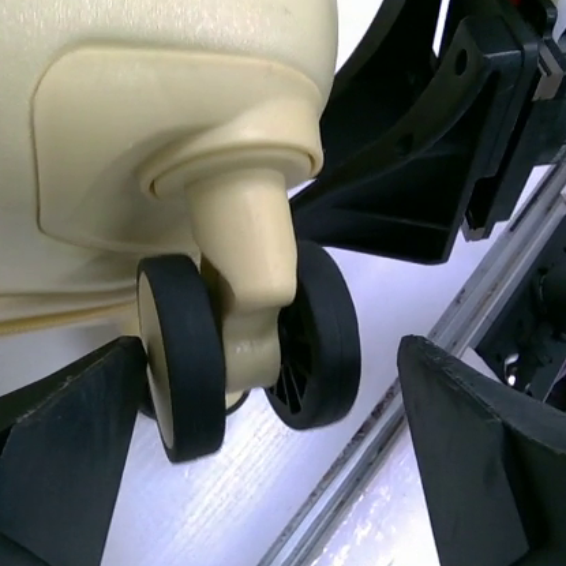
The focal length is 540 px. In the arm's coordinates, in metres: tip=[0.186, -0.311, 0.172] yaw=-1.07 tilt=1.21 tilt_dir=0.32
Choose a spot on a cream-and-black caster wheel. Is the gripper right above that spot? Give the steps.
Cream-and-black caster wheel: pixel (246, 348)
Spot straight below the gripper: (269, 345)
Offset right in the picture ~ -0.011 m
Offset up in the picture ~ -0.003 m
Picture right, in the arm's axes = (cos(yaw), sin(yaw)) = (cos(-1.07), sin(-1.07)) = (0.480, -0.877)
Picture up, in the arm's axes = (-sin(yaw), cos(yaw)) = (0.877, 0.480)
Move = offset right * picture right + offset up * picture up = -0.011 * (0.480, -0.877) + (-0.003) * (0.877, 0.480) = (-0.008, 0.008) m
Target = tip + move = (0.186, -0.311) + (-0.008, 0.008) = (0.178, -0.303) m
Distance to move = sqrt((-0.008)**2 + 0.008**2) = 0.011 m
Lined up (within 0.02 m)? 0.011 < 0.02, so yes
